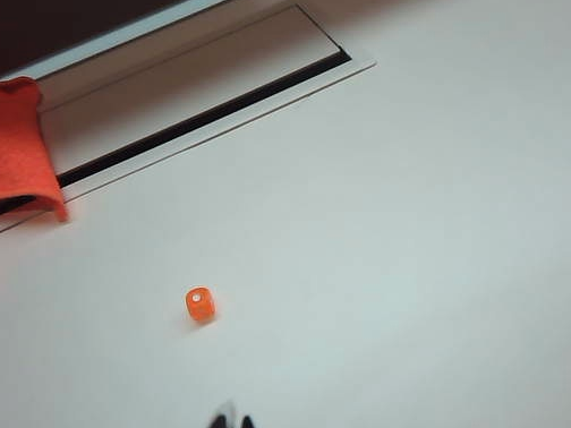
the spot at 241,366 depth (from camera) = 238 millimetres.
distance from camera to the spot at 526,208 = 264 millimetres.
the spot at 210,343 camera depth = 248 millimetres.
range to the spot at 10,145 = 331 millimetres.
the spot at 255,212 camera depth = 295 millimetres.
